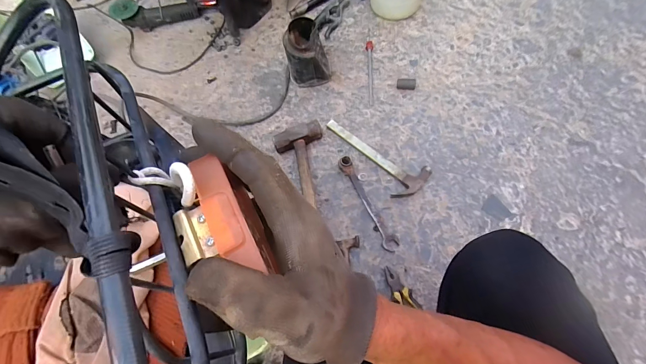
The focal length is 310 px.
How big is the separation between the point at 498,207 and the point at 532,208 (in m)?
0.08

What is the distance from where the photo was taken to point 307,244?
0.18 m

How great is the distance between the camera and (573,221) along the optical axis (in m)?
0.77

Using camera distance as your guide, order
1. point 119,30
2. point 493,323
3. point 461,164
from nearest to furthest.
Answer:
1. point 493,323
2. point 461,164
3. point 119,30

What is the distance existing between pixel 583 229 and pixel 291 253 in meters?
0.89

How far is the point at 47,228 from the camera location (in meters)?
0.13

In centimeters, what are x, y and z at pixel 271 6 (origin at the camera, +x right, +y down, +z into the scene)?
(-19.7, -67.0, 118.1)

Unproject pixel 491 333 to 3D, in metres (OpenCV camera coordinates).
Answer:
(0.132, 0.119, 0.243)

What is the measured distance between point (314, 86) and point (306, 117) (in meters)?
0.12

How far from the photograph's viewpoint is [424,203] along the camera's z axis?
2.672 ft

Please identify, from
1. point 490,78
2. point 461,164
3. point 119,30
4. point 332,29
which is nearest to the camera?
point 461,164

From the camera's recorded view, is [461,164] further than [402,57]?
No

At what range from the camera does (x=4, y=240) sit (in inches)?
4.54

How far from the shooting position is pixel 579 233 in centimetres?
76.0

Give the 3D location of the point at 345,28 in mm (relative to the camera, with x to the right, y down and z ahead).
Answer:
(81, -542, 1097)

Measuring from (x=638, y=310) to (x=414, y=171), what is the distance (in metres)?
0.57

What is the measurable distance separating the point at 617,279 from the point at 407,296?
0.49 metres

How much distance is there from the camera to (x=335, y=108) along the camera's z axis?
0.97 m

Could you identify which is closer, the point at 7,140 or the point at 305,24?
the point at 7,140

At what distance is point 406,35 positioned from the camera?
106.4cm

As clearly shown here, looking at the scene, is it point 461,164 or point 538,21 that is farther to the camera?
point 538,21

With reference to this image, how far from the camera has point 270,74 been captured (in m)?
1.04

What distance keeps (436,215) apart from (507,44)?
0.67 m
